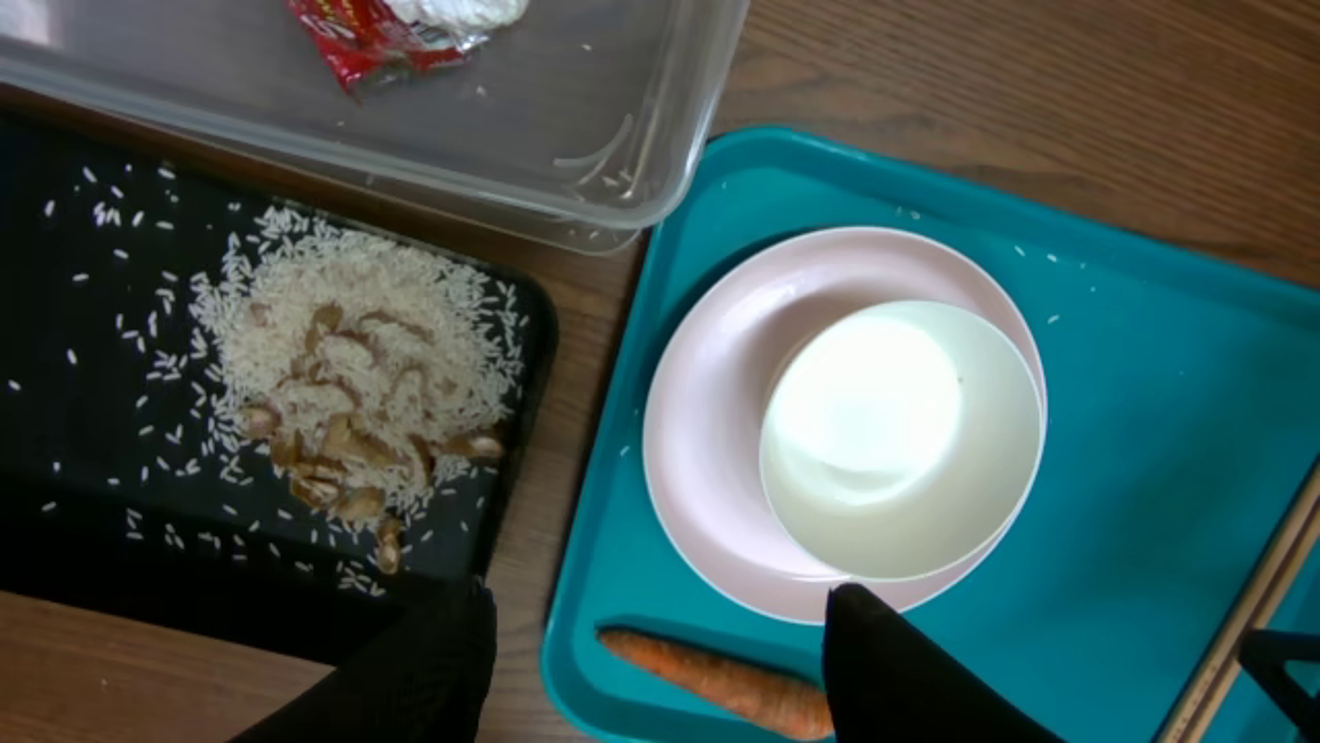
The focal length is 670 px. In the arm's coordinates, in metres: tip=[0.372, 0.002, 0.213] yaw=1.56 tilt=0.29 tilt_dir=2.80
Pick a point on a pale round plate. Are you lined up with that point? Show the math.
Pale round plate: at (702, 446)
Where the gripper would land: (616, 365)
Offset right in the picture: about 0.038 m
Offset up in the picture: about -0.038 m
Picture right, in the arm's axes = (cos(yaw), sin(yaw)) = (cos(1.56), sin(1.56)) = (0.011, 1.000)
Picture up, in the arm's axes = (-sin(yaw), cos(yaw)) = (-1.000, 0.011)
Move = offset right * picture right + offset up * picture up = 0.038 * (0.011, 1.000) + (-0.038) * (-1.000, 0.011) = (0.038, 0.038) m
Target = tip + move = (0.372, 0.002) + (0.038, 0.038) = (0.410, 0.040) m
Length of the move = sqrt(0.038^2 + 0.038^2) = 0.054 m
Lined up (within 0.02 m)? 0.054 >= 0.02, so no
